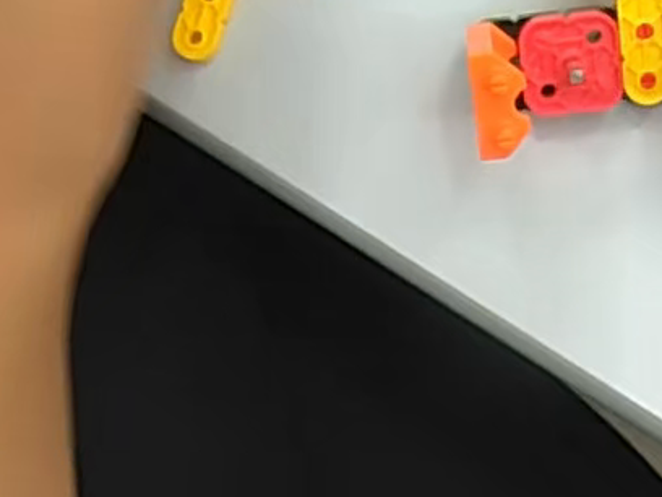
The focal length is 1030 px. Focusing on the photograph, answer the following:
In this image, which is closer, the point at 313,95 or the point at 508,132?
the point at 508,132

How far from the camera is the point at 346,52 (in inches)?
11.12

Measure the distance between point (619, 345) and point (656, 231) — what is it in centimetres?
3.1

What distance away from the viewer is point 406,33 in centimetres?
27.8

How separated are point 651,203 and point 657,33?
0.148 feet

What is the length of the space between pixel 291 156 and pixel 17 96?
9.0 cm

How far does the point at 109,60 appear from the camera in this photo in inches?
8.67

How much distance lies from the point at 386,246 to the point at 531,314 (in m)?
0.042

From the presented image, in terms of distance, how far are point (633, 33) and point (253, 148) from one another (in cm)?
10.7

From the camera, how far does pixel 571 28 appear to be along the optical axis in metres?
0.253

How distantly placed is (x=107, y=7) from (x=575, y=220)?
13.0 centimetres

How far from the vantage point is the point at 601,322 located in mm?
268

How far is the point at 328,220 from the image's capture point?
0.282m

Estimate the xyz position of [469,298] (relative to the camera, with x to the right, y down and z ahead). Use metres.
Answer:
(0.037, 0.013, 0.275)

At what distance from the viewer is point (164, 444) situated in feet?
1.177

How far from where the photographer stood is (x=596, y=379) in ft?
0.883

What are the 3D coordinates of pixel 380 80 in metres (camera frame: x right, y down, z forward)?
(0.014, -0.046, 0.281)

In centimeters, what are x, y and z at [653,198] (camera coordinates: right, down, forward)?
(8.5, -1.3, 26.6)

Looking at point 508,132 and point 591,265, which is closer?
point 508,132

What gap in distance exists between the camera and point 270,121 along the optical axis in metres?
0.287
